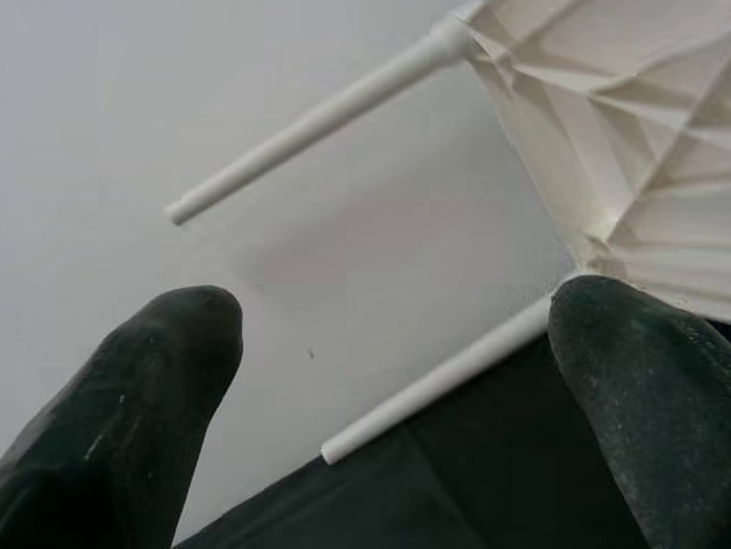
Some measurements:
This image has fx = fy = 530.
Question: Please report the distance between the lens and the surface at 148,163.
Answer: approx. 587 mm

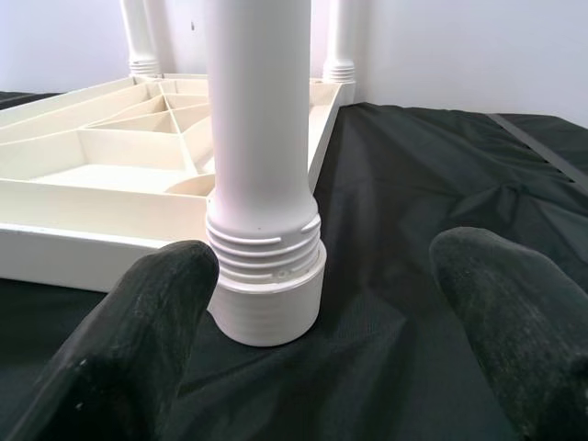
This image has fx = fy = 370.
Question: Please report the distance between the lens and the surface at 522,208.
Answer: approx. 304 mm

